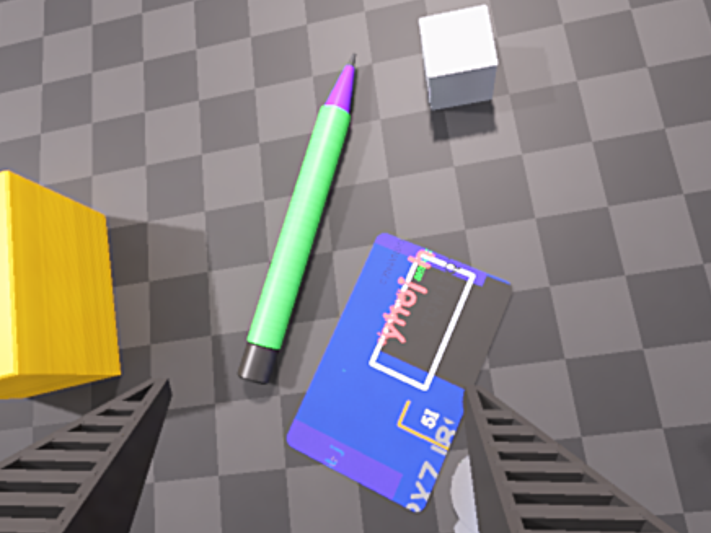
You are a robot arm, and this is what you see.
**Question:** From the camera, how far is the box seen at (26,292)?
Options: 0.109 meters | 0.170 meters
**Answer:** 0.170 meters

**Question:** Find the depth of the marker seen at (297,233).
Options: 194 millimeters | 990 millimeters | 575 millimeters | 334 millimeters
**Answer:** 194 millimeters

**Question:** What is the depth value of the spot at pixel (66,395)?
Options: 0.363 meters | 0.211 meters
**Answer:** 0.211 meters

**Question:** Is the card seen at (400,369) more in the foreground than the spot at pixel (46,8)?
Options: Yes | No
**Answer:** Yes

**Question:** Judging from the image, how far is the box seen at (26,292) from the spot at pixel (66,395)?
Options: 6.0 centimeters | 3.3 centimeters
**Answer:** 6.0 centimeters

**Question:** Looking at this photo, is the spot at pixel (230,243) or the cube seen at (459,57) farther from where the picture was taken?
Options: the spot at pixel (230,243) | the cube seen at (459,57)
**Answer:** the spot at pixel (230,243)

